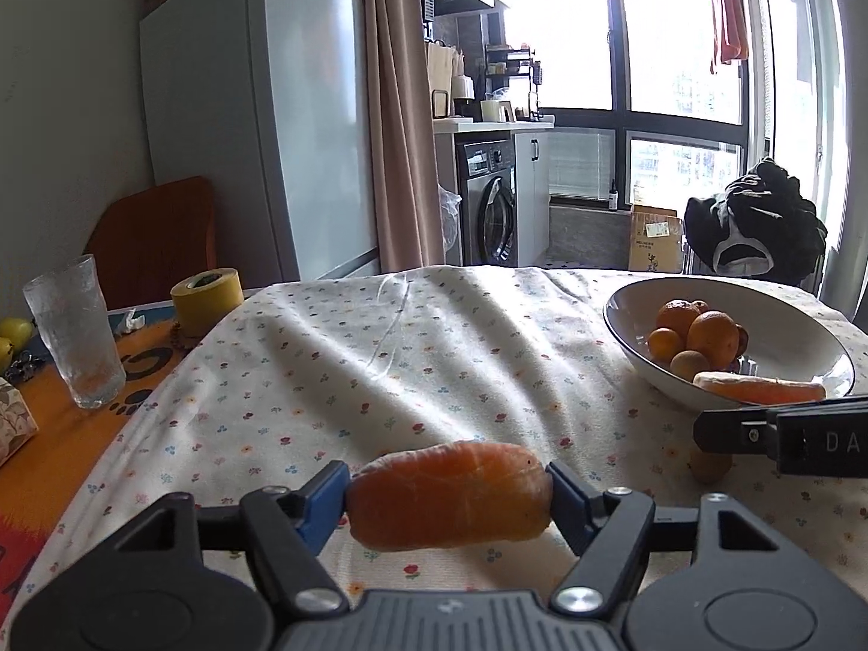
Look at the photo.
The range from the camera to the bowl is 324 mm.
The longest visible dimension of the stubby orange carrot chunk is 63 mm.
The camera depth at the yellow tape roll is 410 mm.
The camera is separated from the stubby orange carrot chunk by 126 mm.
The distance between the lens and the orange chair is 870 mm.
